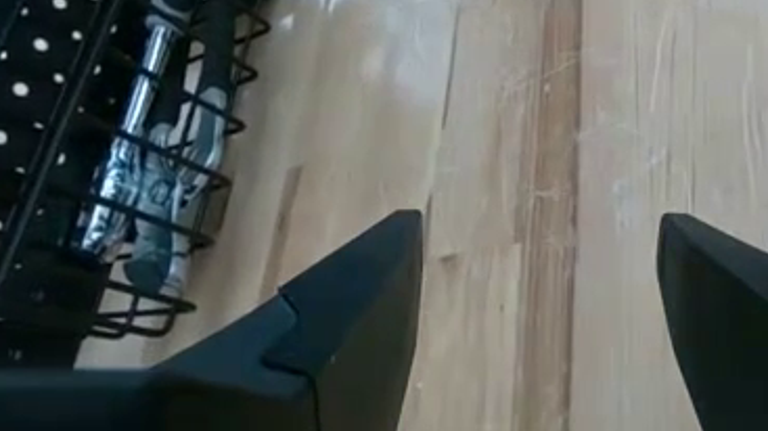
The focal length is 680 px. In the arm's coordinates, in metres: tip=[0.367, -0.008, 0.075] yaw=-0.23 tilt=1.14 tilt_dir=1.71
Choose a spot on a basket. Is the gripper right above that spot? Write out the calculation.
Basket: pixel (149, 164)
Where the gripper would land: (717, 359)
Offset right in the image ≈ -0.225 m
Offset up in the image ≈ 0.125 m
Image right, in the arm's axes = (cos(yaw), sin(yaw)) = (cos(-0.23), sin(-0.23)) = (0.974, -0.228)
Image up, in the arm's axes = (-sin(yaw), cos(yaw)) = (0.228, 0.974)
Move = offset right × image right + offset up × image up = -0.225 × (0.974, -0.228) + 0.125 × (0.228, 0.974) = (-0.191, 0.173) m
Goal = tip + move = (0.367, -0.008) + (-0.191, 0.173) = (0.176, 0.165) m
Length of the move = √((-0.191)² + 0.173²) = 0.258 m
Lined up (within 0.02 m)? 0.258 ≥ 0.02, so no
